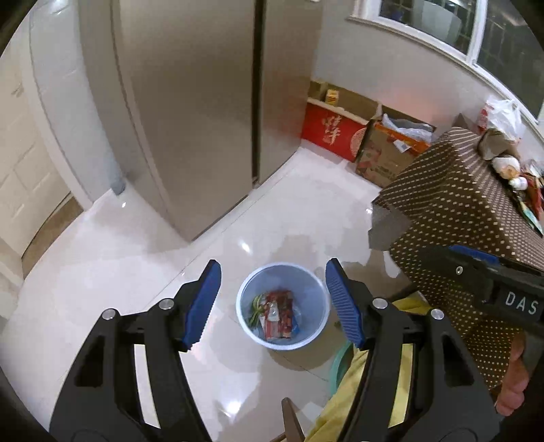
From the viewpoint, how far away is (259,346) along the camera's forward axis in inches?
25.17

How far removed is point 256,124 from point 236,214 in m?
0.427

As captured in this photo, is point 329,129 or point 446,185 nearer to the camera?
point 446,185

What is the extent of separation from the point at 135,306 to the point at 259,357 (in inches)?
21.26

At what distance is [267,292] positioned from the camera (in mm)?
695

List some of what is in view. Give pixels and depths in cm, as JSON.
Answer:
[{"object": "green scrap", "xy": [256, 306], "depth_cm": 67.6}, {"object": "pale blue waste bin", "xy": [306, 292], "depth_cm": 61.2}, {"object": "tall fridge", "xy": [211, 112], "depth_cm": 57.2}]

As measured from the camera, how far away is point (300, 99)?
97.3 centimetres

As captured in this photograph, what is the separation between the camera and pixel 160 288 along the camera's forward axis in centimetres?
73.5

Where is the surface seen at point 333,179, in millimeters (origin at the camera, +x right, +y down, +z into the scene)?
(354, -189, 1196)

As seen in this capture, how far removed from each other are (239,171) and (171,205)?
34.7cm

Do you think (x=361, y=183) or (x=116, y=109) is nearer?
(x=116, y=109)

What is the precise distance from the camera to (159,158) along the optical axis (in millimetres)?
508

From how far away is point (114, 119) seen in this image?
515 mm

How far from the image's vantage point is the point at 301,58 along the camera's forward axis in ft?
2.501

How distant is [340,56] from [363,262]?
1241 millimetres

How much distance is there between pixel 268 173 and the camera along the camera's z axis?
1.112 m

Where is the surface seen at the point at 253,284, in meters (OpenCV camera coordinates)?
(-0.056, 0.209, 0.574)

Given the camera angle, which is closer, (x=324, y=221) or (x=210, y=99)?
(x=210, y=99)
